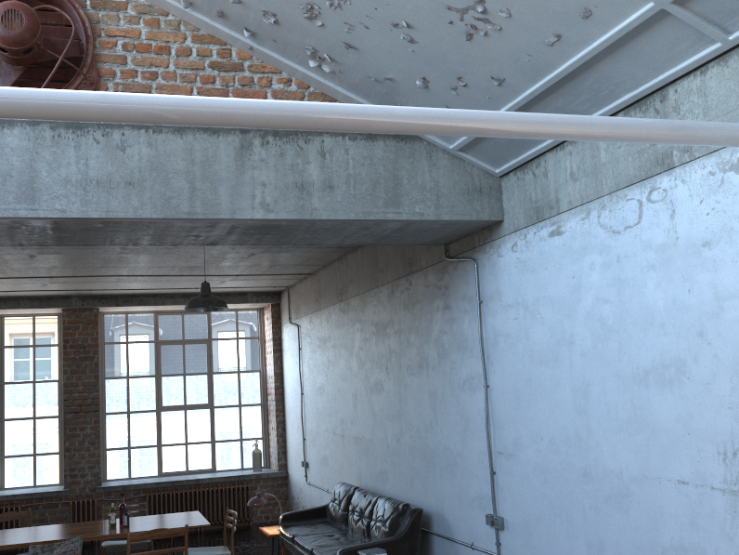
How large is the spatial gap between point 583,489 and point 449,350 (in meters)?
2.26

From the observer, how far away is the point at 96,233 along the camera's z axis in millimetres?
6070

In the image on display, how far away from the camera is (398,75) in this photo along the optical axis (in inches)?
224

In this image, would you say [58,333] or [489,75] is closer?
[489,75]

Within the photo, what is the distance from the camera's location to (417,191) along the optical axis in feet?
20.7

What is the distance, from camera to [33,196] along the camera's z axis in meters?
5.42

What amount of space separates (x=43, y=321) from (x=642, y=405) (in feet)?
37.6

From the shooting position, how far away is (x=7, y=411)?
13476mm

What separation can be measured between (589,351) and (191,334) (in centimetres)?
1029

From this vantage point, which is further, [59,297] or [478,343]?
[59,297]

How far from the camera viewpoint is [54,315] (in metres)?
13.9

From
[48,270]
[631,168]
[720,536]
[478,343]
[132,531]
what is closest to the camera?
[720,536]

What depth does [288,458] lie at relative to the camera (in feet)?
45.6

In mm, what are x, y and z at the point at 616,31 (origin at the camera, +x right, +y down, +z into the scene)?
(1301, -1295, 4372)

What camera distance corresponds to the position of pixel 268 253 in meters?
10.3

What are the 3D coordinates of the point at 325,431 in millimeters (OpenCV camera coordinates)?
(-626, 2182, 11640)

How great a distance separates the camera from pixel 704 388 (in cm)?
443

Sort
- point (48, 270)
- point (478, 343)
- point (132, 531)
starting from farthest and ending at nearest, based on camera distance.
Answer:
1. point (48, 270)
2. point (132, 531)
3. point (478, 343)

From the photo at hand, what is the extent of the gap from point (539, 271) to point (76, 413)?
374 inches

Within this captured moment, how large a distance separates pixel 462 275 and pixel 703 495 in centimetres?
319

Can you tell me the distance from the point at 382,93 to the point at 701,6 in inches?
98.2

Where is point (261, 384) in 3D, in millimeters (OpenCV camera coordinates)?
(-1958, 1930, 14833)

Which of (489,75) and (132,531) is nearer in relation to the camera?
(489,75)
